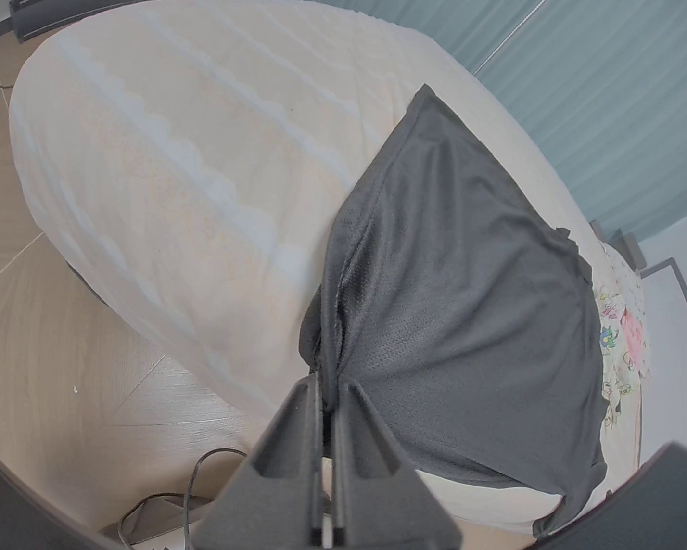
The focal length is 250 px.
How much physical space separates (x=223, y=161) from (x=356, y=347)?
0.405 feet

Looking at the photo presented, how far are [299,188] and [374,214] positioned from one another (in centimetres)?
5.1

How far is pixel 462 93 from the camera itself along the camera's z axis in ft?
1.65

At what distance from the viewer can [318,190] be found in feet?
0.48

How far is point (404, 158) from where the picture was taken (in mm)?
202

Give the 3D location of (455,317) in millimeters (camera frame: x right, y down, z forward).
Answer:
(82, 32, 176)

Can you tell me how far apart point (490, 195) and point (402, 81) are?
0.21m

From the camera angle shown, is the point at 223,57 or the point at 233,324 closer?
the point at 233,324

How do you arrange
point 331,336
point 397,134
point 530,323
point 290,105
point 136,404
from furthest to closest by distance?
point 136,404 → point 530,323 → point 397,134 → point 290,105 → point 331,336

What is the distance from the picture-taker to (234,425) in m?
0.43

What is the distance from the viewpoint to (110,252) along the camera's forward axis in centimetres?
10.6

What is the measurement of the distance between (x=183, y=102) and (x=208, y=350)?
5.96 inches

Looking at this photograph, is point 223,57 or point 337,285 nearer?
point 337,285

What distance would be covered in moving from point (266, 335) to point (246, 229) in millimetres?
53

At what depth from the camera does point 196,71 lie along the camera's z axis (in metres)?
0.13

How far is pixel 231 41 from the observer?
0.16m

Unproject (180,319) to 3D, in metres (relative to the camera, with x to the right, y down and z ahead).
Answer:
(-0.085, 0.025, 0.116)

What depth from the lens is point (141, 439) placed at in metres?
0.33

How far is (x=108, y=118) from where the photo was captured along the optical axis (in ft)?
0.29

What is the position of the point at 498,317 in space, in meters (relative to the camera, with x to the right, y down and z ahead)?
(0.142, 0.041, 0.210)

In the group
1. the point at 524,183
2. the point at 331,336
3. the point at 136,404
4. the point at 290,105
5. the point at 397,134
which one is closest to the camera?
the point at 331,336

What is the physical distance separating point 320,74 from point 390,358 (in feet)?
0.84
